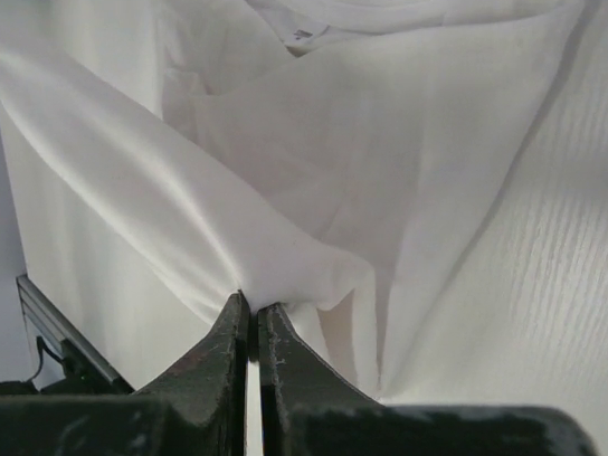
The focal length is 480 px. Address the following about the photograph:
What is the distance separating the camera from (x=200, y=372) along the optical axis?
0.084 meters

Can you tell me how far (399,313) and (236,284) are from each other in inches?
5.16

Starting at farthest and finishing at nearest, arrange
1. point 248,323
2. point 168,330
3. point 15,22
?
1. point 15,22
2. point 168,330
3. point 248,323

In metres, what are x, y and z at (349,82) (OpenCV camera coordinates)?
(0.022, -0.071, 0.240)

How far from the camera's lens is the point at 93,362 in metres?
0.620

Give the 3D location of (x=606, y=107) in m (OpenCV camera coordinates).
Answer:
(0.103, -0.041, 0.172)

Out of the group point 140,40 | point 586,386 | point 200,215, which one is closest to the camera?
point 200,215

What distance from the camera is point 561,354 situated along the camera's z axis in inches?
7.95

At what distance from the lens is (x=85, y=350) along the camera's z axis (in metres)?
0.635

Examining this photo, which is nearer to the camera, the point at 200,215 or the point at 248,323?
the point at 248,323

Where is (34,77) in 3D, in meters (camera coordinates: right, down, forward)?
(-0.104, -0.058, 0.178)

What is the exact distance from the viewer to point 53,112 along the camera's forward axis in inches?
6.97

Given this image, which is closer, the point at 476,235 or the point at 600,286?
the point at 600,286

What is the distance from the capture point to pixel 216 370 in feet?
0.280

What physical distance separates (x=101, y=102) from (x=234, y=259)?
0.268 feet

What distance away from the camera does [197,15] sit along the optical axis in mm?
297

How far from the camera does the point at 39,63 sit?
17.8 cm

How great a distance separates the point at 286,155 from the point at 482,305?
130mm

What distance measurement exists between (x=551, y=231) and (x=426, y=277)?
6.1cm

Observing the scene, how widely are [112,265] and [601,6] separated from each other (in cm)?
46.9

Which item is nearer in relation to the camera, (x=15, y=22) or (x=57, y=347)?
(x=15, y=22)

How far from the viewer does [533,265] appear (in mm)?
201

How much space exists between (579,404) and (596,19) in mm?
146
